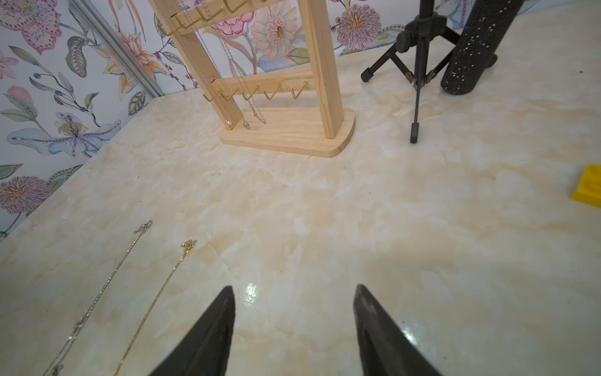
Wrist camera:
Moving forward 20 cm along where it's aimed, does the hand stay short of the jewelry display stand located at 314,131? Yes
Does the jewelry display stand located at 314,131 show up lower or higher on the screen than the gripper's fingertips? Higher
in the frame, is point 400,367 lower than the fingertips Yes
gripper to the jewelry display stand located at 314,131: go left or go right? Right
